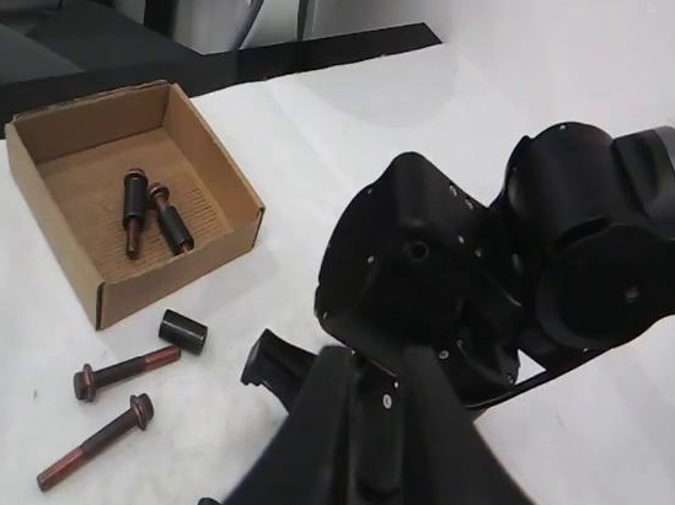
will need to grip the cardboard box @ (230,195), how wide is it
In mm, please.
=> 147 mm
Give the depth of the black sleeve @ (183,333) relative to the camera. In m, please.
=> 0.403 m
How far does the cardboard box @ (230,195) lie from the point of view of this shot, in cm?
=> 49.5 cm
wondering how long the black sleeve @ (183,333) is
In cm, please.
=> 3.1 cm
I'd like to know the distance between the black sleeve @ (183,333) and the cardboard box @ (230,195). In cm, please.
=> 13.2 cm
